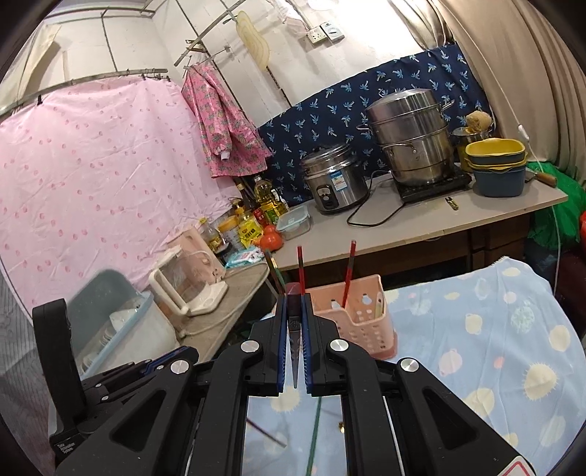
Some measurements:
- pixel (232,371) or pixel (204,261) farther away: pixel (204,261)
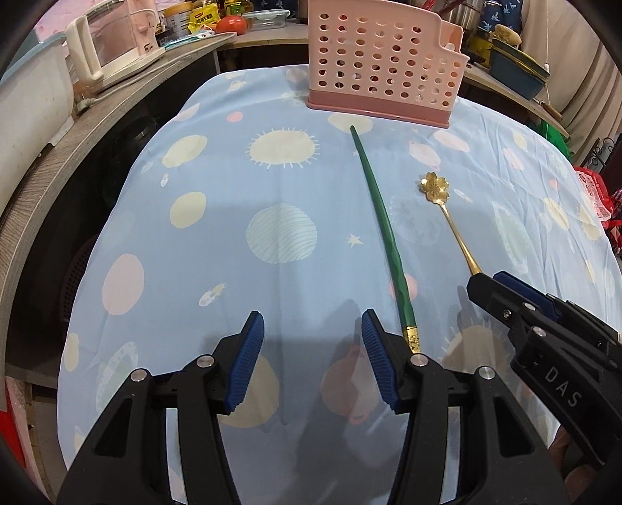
- pixel (212,159) or pixel (354,332) farther away: pixel (212,159)
